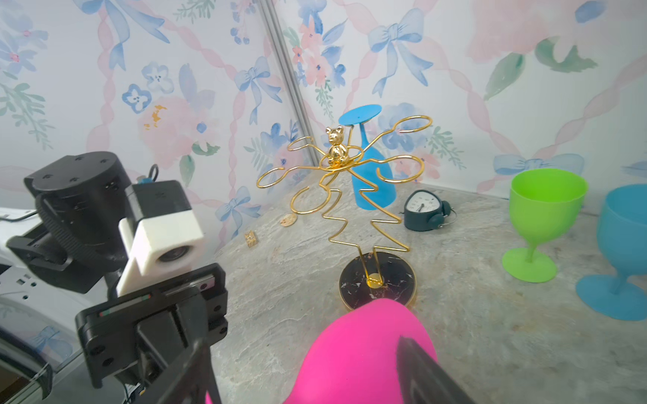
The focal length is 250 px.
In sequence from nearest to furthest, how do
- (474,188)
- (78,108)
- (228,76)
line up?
(78,108) → (474,188) → (228,76)

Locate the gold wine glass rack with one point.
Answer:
[337, 152]

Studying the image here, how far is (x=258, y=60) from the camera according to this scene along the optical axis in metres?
0.820

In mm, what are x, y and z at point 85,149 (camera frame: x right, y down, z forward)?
(-558, -116, 543)

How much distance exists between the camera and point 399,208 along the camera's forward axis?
0.701 m

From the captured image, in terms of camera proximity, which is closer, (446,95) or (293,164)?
(446,95)

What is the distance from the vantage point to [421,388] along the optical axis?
0.222 feet

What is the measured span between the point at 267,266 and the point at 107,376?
51.7cm

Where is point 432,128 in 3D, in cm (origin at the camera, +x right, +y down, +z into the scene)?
(27.7, -17.8, 68.0)

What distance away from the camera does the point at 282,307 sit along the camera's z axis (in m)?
0.558

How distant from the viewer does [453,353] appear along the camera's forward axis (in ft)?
1.333

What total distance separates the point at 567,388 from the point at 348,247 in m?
0.410

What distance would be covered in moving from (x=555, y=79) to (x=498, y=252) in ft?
1.001

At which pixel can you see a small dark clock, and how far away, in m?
(425, 211), 0.591 m

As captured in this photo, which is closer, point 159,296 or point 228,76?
point 159,296

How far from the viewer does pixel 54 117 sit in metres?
0.497

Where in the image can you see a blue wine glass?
(371, 175)

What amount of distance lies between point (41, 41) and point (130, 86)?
0.513 feet

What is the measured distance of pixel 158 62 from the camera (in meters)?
0.616

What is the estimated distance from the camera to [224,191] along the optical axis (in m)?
0.821
